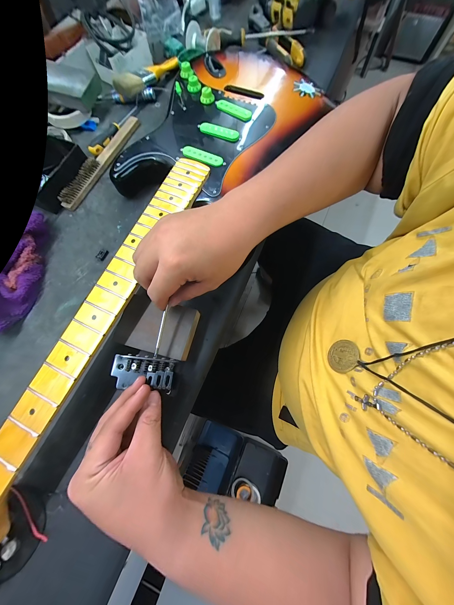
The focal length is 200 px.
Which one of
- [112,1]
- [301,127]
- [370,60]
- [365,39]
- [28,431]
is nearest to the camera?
[28,431]

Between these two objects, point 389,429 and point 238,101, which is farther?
point 238,101

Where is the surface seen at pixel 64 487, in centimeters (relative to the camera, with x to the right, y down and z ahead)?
(-19.7, 22.4, 24.6)

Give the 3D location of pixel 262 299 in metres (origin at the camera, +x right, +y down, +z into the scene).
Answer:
(0.196, -0.014, 1.113)

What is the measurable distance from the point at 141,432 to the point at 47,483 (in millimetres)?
168

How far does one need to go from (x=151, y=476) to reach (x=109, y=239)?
342mm

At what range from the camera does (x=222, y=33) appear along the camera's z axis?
1.477ft

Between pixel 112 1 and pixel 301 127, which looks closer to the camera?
pixel 301 127

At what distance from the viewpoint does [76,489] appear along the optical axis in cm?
17.0

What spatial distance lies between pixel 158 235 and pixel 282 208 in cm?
13.9

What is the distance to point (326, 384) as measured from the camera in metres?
0.27

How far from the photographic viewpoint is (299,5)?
16.90 inches

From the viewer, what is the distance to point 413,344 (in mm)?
197

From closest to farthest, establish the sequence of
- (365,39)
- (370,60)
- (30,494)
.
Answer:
(30,494), (365,39), (370,60)

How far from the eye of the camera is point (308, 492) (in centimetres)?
77.4

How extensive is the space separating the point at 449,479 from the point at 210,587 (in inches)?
8.64

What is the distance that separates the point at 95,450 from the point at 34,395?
0.11 meters

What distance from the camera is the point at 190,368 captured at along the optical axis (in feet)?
0.90

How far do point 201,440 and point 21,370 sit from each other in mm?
807

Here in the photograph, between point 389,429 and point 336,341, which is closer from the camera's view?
point 389,429

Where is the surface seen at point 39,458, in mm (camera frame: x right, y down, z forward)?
(-235, 196, 254)

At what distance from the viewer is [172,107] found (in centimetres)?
36.2

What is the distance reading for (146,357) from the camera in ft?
0.79
